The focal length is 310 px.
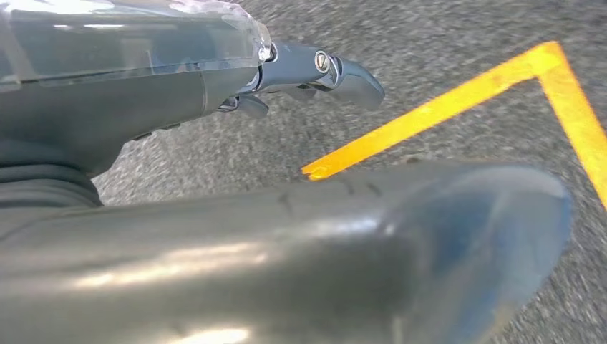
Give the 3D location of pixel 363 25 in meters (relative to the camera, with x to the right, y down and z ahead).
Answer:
(0.102, -0.263, 0.540)

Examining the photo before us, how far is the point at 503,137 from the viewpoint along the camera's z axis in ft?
1.527

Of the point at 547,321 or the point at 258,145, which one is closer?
the point at 547,321

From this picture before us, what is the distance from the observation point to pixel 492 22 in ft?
1.539

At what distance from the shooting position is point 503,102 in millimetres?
465

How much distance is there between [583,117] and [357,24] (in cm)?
37.0

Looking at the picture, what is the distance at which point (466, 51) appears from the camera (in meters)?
0.483

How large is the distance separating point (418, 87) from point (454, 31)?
0.101 metres

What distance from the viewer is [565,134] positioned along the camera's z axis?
17.25 inches

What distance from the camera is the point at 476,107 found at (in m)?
0.478

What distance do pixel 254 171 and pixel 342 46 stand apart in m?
0.290

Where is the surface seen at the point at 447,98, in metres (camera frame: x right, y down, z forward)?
(0.228, -0.122, 0.491)

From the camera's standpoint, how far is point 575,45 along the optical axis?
0.433 m

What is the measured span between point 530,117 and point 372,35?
27.9 centimetres

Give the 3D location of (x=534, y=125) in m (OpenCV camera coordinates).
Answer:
(0.339, -0.074, 0.451)

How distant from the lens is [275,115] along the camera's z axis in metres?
0.602

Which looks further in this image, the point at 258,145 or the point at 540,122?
the point at 258,145

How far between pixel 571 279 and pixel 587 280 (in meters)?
0.018

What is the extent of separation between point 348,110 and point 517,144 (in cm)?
26.7

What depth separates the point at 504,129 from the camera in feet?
1.526
